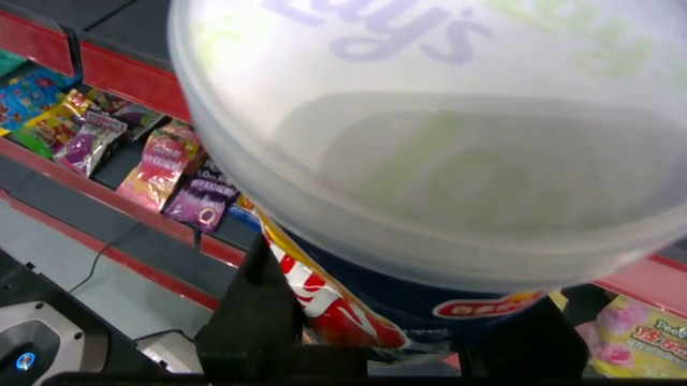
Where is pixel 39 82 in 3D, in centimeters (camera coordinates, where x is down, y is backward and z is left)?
(-26.7, -83.6, 71.4)

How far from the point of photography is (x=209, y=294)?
1002mm

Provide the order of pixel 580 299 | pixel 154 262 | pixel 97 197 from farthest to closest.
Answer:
pixel 154 262
pixel 97 197
pixel 580 299

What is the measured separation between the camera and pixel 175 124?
30.59 inches

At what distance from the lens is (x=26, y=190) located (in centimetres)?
112.6

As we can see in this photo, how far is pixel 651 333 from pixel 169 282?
1083 mm

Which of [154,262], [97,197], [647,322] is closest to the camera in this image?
[647,322]

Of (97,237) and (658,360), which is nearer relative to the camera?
(658,360)

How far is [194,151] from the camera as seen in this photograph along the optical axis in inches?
28.76

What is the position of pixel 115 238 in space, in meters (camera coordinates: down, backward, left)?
(0.133, -1.063, 0.679)

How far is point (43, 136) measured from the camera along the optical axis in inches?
29.89

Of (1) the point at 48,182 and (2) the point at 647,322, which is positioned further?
(1) the point at 48,182

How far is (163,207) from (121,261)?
0.508 m

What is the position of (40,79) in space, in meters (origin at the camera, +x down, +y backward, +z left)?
(-0.273, -0.840, 0.714)

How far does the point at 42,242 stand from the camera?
1.109 metres

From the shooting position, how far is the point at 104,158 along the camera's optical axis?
0.754 m

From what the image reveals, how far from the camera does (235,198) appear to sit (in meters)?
0.703

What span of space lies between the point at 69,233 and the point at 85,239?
6.9cm

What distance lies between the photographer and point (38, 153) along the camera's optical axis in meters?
0.747

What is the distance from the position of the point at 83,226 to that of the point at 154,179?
1.859 feet

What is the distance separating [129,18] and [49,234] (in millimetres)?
1091

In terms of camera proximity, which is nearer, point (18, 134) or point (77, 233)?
point (18, 134)

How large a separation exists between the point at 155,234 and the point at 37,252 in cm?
38.1
